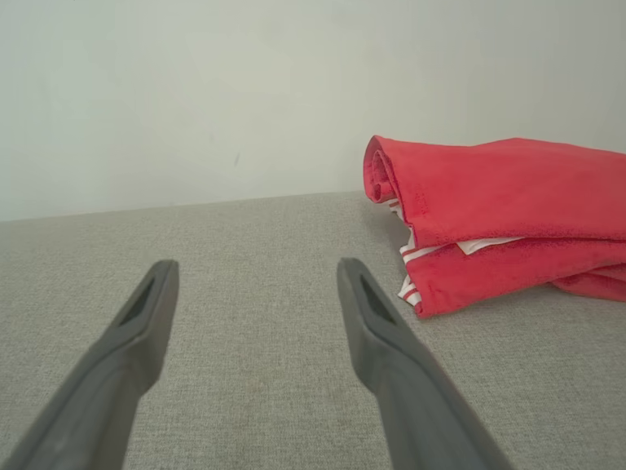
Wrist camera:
### Where along the depth axis is the garment at 523,205, counting from the camera? Measure in cm.
Estimated at 25.6 cm.

### From where the camera stands, is point 498,344 or point 19,383 closer?
Point 19,383, I think.

### What's the depth of point 55,339 in this frame? Measure in cm.
It's roughly 22.7 cm from the lens.

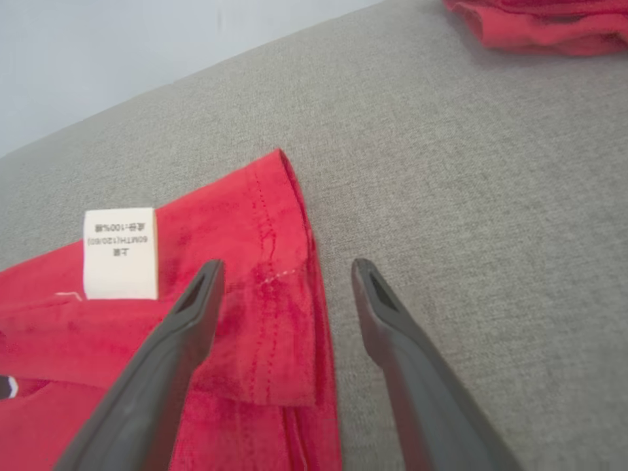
### Where along the depth axis is point 415,95, counting from the camera? Measure in cm.
Estimated at 15.6 cm.

### From where the camera stands, is point 583,341 or point 483,143 closer?
Point 583,341, I think.

### What's the depth of point 422,92 in this frame? Measure in cm.
It's roughly 15.6 cm from the lens.

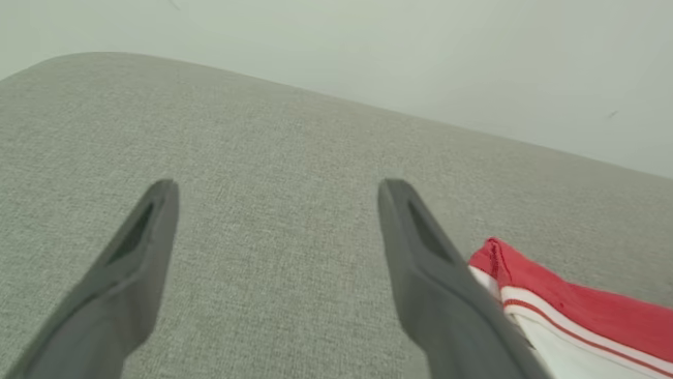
### Where along the depth axis is point 636,239, counting from the camera? Measure in cm.
Estimated at 35.7 cm.

### From where the camera stands, is point 423,28 or point 176,127 closer?
Point 176,127, I think.

### What's the depth of point 611,237 in this frame? Measure in cm.
It's roughly 34.9 cm from the lens.

